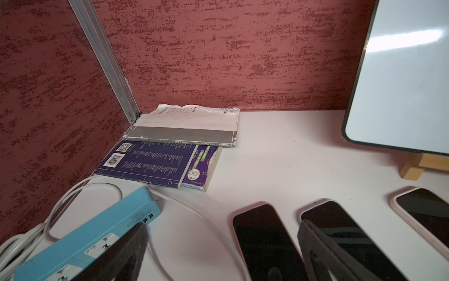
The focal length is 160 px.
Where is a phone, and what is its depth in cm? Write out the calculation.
Position in the image: (272, 256)
Edges: (244, 258), (291, 240)
Size in the image = sqrt((291 - 244)^2 + (258 - 240)^2) = 50 px
True size ≈ 7.0 cm
Depth = focal length * true size / size in the image = 160 * 7.0 / 50 = 22.4 cm
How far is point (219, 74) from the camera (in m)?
0.461
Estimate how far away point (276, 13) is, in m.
0.363
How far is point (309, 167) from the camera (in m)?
0.319
